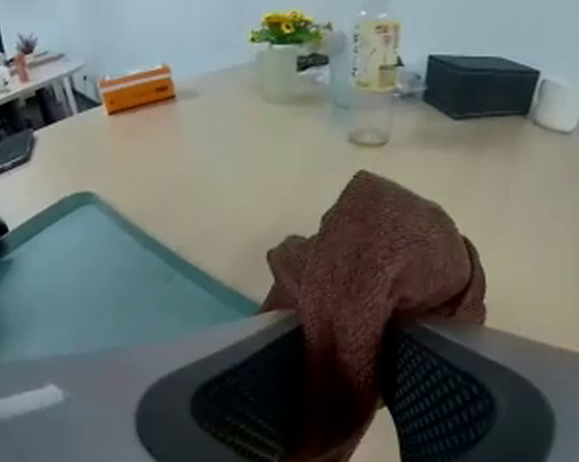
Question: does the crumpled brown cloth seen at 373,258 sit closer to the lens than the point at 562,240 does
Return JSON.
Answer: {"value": true}

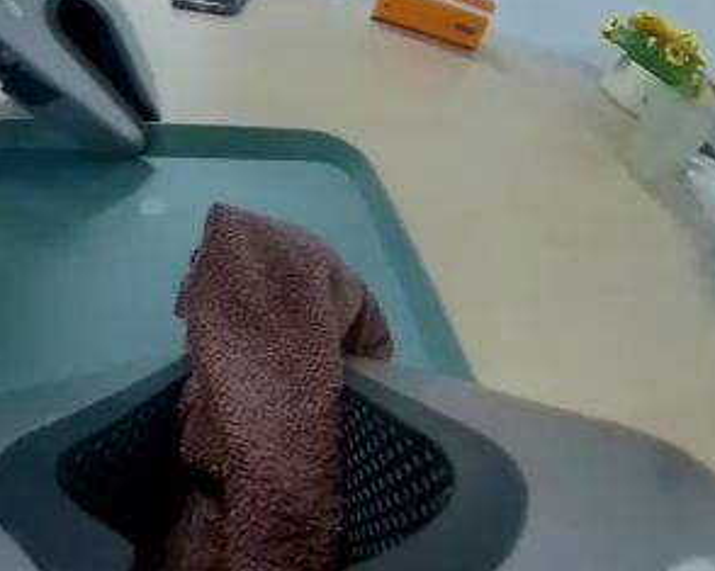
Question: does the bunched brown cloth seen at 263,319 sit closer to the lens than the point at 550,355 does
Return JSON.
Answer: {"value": true}

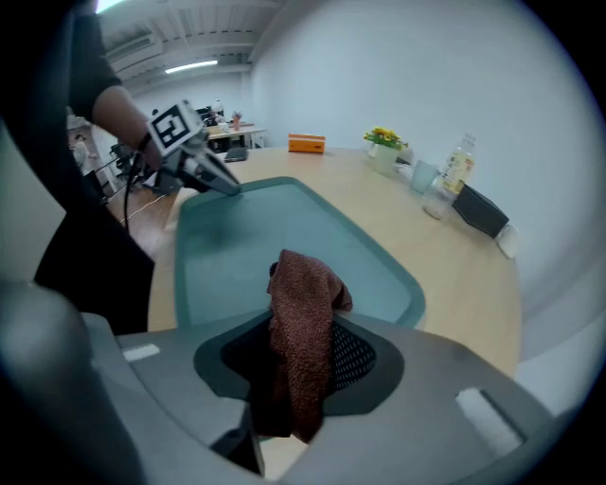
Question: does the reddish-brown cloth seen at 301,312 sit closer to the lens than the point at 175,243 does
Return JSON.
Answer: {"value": true}

